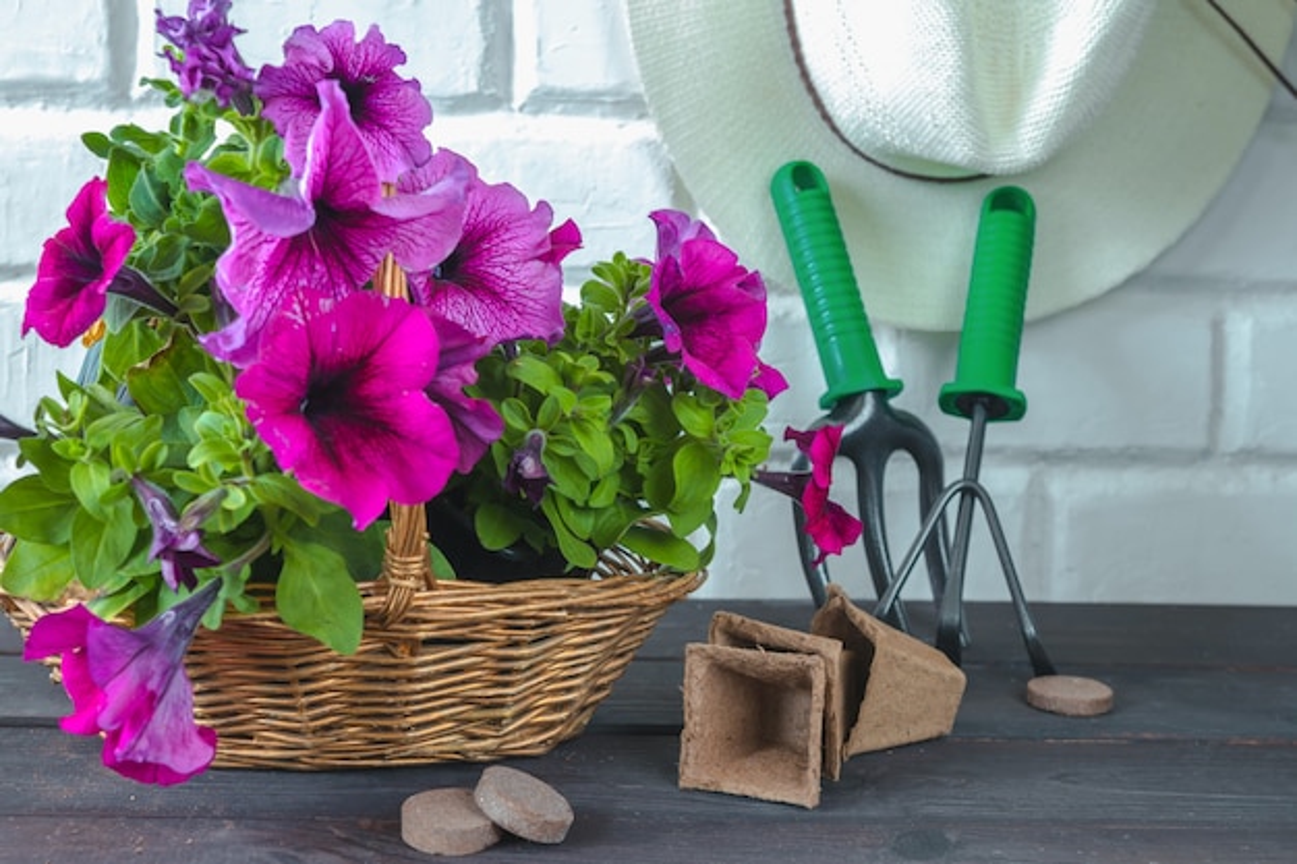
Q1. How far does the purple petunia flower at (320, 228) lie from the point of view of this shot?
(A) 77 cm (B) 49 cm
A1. (A) 77 cm

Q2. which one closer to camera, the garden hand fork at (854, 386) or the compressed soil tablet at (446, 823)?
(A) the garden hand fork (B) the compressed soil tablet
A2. (B) the compressed soil tablet

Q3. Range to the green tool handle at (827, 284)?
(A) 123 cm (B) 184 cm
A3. (A) 123 cm

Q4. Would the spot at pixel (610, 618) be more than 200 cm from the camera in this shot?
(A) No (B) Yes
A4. (A) No

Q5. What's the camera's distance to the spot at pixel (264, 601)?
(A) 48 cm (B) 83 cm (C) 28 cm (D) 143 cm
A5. (B) 83 cm

